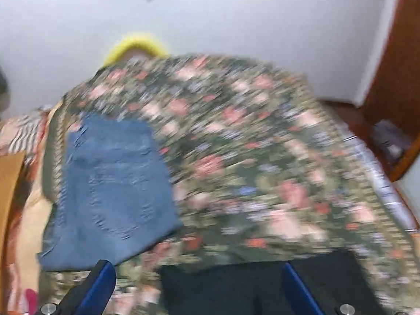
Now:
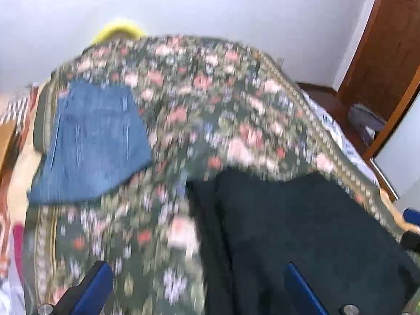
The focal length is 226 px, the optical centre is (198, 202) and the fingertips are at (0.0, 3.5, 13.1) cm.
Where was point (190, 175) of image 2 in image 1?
[231, 258]
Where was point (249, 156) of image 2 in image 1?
[293, 228]
